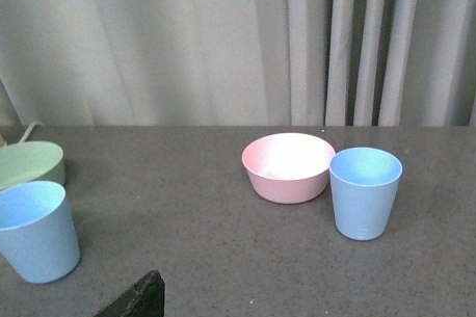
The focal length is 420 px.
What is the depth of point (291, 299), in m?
0.393
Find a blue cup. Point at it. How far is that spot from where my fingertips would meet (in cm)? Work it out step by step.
Where the fingertips would meet: at (332, 280), depth ≈ 10.0 cm
Blue cup: at (25, 227), depth ≈ 36.8 cm
Forward = object depth - fingertip depth = 36.8 - 10.0 = 26.8 cm
Right of the fingertips ≈ -25.4 cm
Down from the fingertips ≈ 1.3 cm
Total distance = √(forward² + right² + down²) = √(26.8² + (-25.4)² + 1.3²) = 36.9 cm
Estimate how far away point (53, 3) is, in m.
0.626
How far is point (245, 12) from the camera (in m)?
0.613
